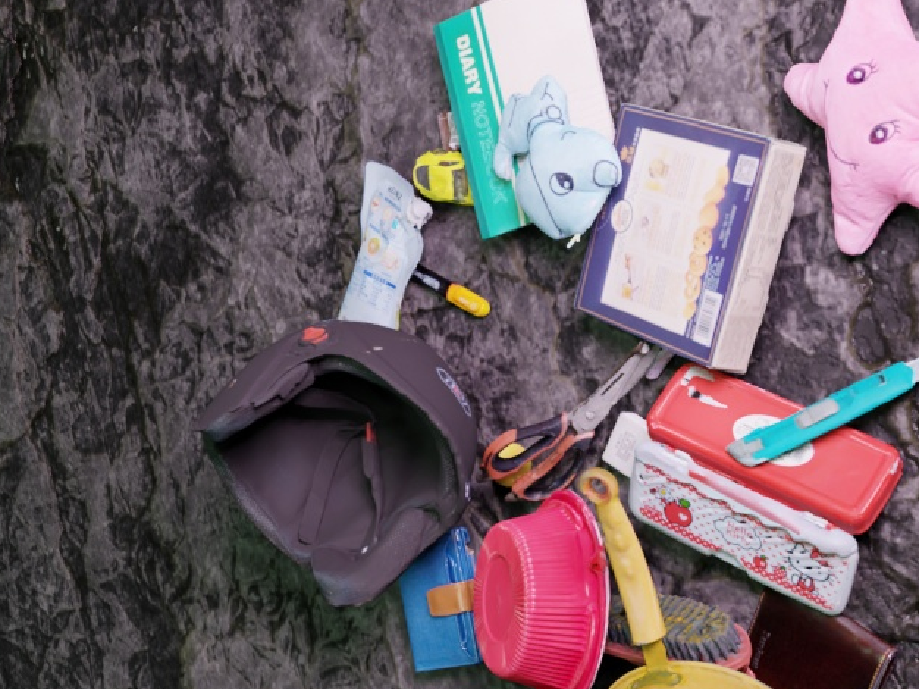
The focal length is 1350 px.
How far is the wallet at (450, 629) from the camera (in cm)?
131.5
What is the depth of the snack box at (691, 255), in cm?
108.7
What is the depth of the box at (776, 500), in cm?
105.0
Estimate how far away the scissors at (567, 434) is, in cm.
116.1
